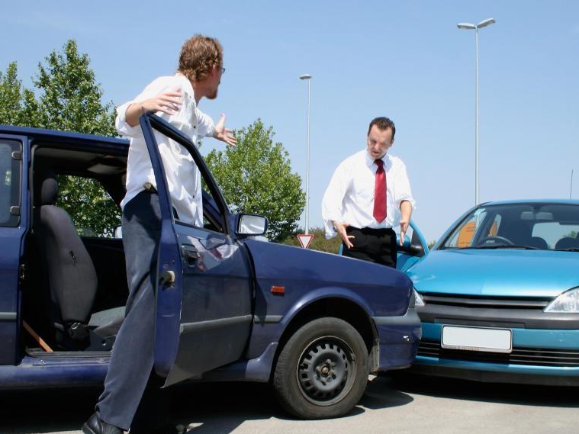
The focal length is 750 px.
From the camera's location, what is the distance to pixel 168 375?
11.2 ft

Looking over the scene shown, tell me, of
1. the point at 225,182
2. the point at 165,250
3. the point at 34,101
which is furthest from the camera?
the point at 225,182

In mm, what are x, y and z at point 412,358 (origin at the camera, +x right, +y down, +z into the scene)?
(820, 948, 4963)

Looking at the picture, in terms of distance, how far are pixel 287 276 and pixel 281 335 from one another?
1.17 ft

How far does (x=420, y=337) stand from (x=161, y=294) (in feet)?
7.40

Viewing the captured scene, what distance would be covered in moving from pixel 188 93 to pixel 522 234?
3.57 m

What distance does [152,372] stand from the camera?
3.91 m

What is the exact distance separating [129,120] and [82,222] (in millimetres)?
14151

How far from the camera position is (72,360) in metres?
4.10

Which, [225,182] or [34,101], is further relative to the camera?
[225,182]

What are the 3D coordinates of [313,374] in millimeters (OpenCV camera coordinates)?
(149, 960, 4568)

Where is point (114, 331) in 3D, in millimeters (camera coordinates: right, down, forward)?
(-1039, 679, 4492)

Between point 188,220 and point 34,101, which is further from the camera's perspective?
point 34,101

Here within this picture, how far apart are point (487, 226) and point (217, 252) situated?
3.45 metres

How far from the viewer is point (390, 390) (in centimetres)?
581

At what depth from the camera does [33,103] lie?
21253 mm

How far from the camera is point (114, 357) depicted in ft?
12.0

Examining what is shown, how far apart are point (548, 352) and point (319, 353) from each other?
1.58 metres

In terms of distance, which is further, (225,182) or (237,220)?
(225,182)

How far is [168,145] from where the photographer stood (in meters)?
3.94

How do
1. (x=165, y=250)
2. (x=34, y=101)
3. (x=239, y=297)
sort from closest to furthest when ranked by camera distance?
(x=165, y=250) → (x=239, y=297) → (x=34, y=101)

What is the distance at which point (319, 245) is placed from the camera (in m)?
41.9

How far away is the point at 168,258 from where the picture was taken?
3.48 m
